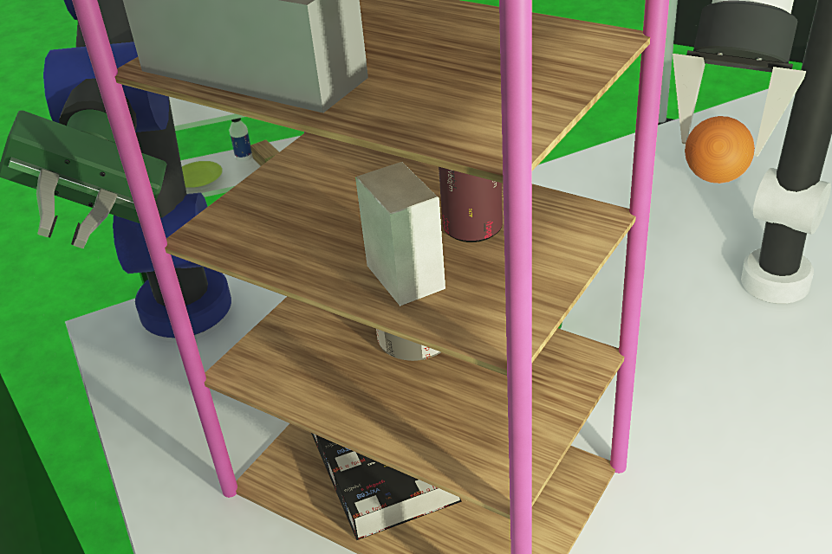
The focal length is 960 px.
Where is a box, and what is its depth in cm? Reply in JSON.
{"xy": [401, 232], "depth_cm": 73.5}
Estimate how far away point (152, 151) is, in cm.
118.9
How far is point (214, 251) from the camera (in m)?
0.855
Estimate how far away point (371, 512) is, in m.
0.992
